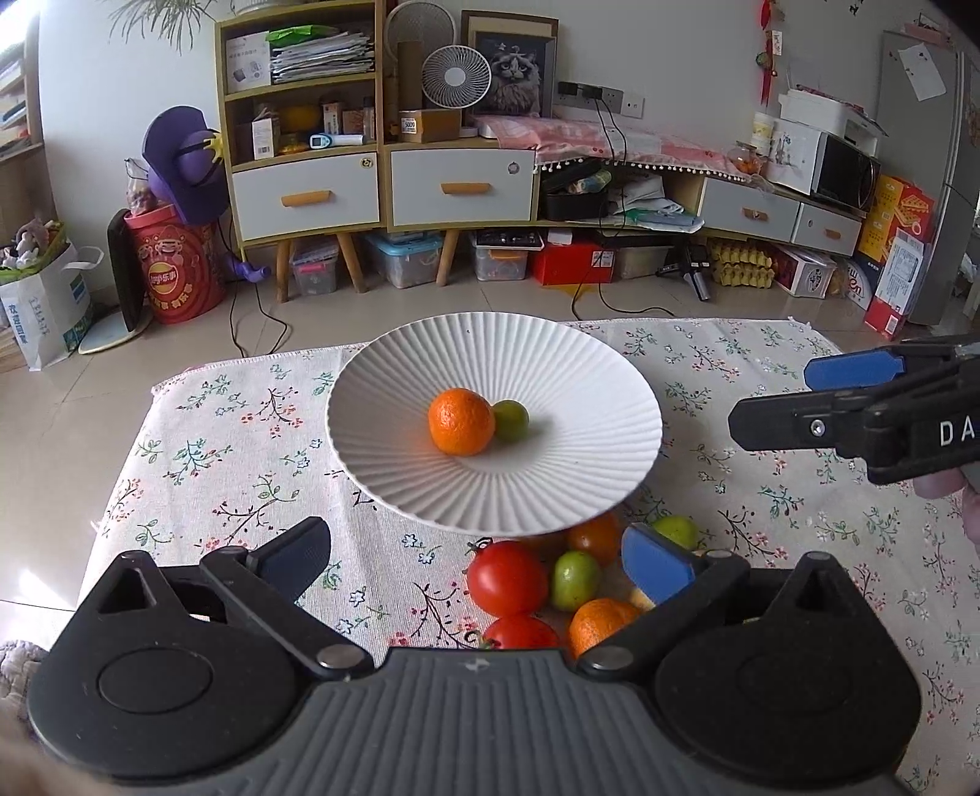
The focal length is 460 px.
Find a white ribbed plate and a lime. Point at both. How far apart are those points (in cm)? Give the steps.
White ribbed plate: at (590, 446), depth ≈ 27.3 cm
Lime: at (512, 416), depth ≈ 28.4 cm
Gap in the image plane ≈ 5.0 cm
Depth gap = 28.4 - 27.3 = 1.1 cm
Straight-line distance = √(gap in the image plane² + depth gap²) = √(5.0² + 1.1²) = 5.1 cm
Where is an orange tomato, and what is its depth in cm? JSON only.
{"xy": [597, 537], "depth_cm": 22.1}
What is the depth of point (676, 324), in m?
0.431
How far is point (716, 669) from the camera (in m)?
0.049
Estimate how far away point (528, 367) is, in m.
0.331
